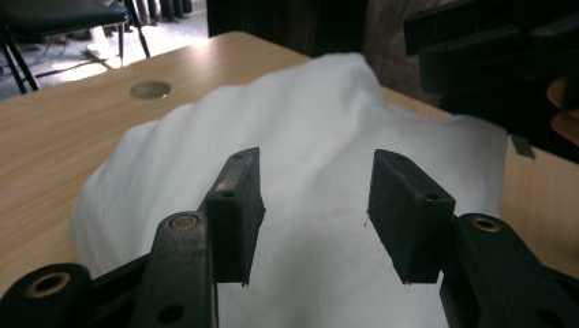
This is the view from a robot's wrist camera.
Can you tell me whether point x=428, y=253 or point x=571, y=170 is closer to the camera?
Looks like point x=428, y=253.
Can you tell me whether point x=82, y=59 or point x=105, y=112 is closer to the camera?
Looks like point x=105, y=112.
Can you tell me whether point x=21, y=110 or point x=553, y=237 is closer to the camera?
Looks like point x=553, y=237.
